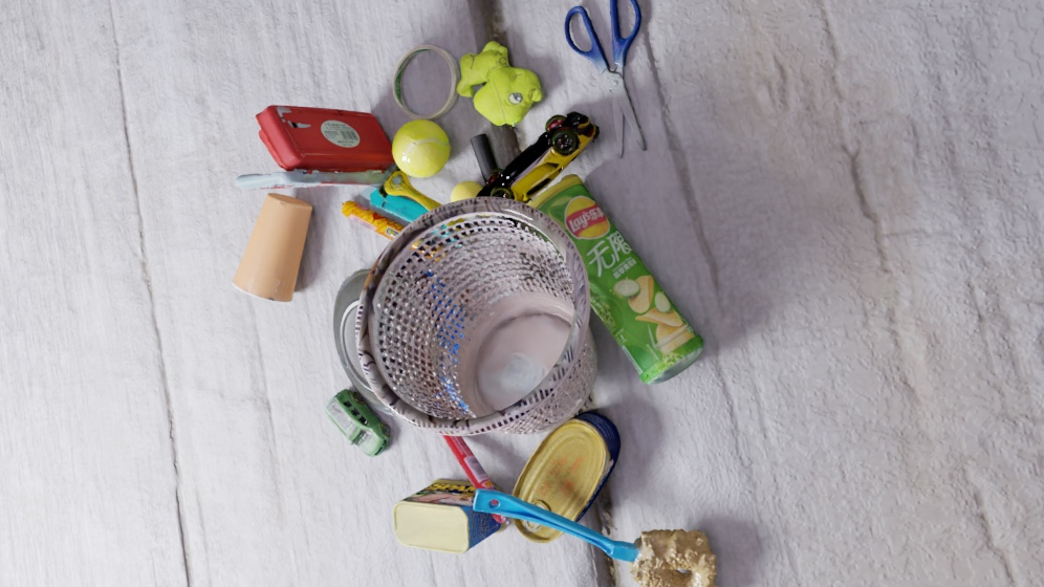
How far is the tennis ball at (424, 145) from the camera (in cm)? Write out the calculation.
Opposite edges: (391, 148), (451, 149)
Physical size across the line of sight ≈ 6.7 cm
Size in the image = √((451 - 391)² + (149 - 148)²) = 60 px
Focal length ≈ 960 px
Depth = focal length × physical size / size in the image = 960 × 6.7 / 60 = 107.2 cm
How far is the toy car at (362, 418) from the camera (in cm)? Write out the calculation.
Opposite edges: (333, 395), (383, 450)
Physical size across the line of sight ≈ 9.0 cm
Size in the image = √((383 - 333)² + (450 - 395)²) = 74 px
Depth = focal length × physical size / size in the image = 960 × 9.0 / 74 = 116.8 cm
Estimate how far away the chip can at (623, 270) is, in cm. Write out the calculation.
Opposite edges: (545, 189), (681, 371)
Physical size across the line of sight ≈ 22.7 cm
Size in the image = √((681 - 545)² + (371 - 189)²) = 227 px
Depth = focal length × physical size / size in the image = 960 × 22.7 / 227 = 96.0 cm
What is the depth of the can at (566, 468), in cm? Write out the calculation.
Opposite edges: (605, 416), (525, 537)
Physical size across the line of sight ≈ 15.1 cm
Size in the image = √((605 - 525)² + (537 - 416)²) = 145 px
Depth = focal length × physical size / size in the image = 960 × 15.1 / 145 = 100.0 cm
